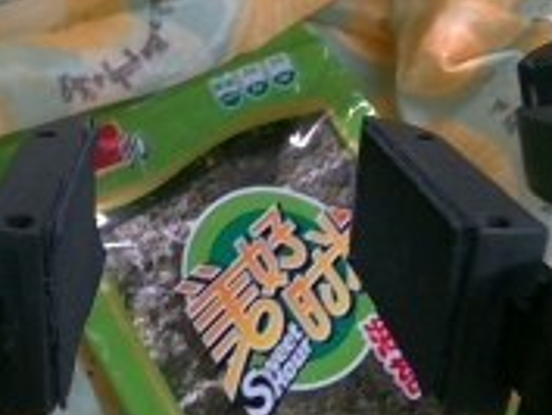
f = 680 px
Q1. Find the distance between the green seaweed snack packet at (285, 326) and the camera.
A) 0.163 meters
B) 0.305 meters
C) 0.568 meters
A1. A

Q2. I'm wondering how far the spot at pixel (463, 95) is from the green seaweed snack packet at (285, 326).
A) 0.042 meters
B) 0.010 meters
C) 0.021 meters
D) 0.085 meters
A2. D

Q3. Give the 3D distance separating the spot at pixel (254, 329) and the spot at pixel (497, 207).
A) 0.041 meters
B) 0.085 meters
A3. B

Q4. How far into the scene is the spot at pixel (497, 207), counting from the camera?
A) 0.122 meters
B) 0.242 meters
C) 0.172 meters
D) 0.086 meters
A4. D

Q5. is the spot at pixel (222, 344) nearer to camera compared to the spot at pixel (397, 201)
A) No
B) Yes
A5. A

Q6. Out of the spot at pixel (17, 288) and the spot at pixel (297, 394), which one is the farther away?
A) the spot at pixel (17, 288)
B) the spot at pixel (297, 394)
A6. B

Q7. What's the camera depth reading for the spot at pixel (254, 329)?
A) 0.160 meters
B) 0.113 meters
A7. A

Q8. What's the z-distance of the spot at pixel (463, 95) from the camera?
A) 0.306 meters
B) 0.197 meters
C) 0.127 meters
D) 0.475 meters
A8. B

